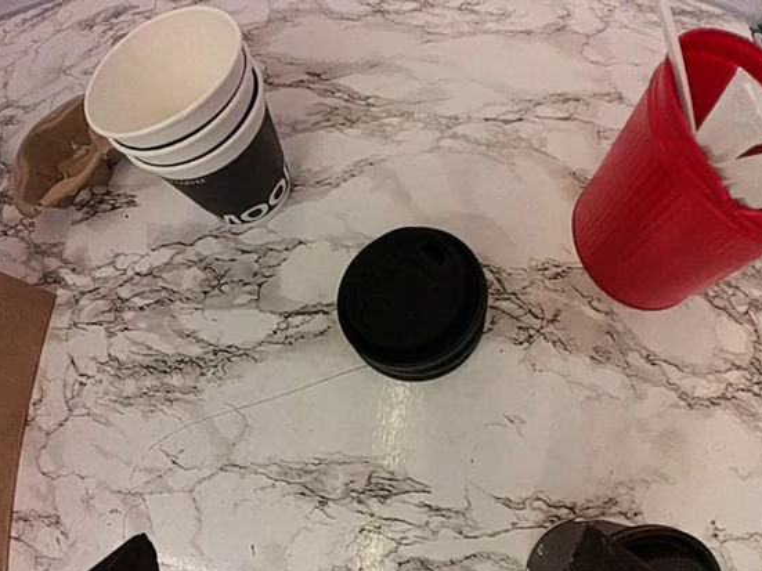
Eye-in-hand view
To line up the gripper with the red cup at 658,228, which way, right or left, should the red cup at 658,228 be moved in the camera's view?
left
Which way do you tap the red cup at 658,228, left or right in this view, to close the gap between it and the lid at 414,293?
left
